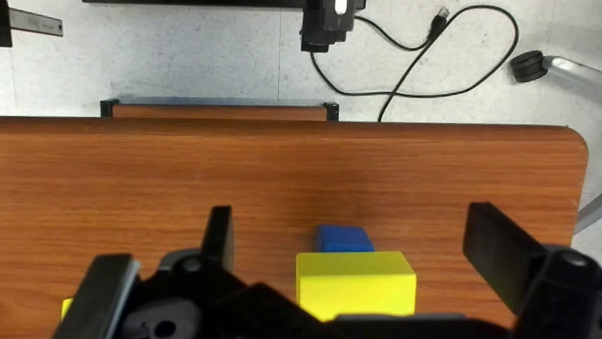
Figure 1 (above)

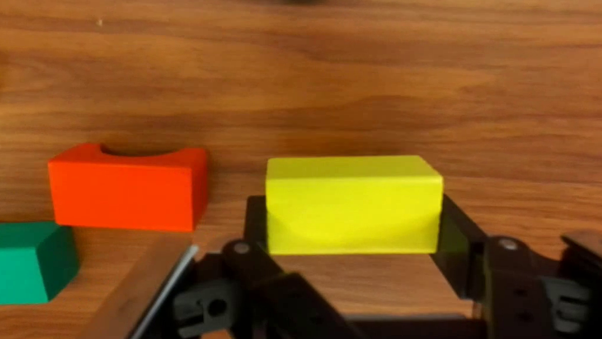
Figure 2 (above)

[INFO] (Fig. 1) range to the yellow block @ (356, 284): 21.1 cm.
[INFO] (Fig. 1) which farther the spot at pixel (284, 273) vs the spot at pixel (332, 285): The spot at pixel (284, 273).
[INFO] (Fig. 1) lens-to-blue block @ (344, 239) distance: 26.0 cm.
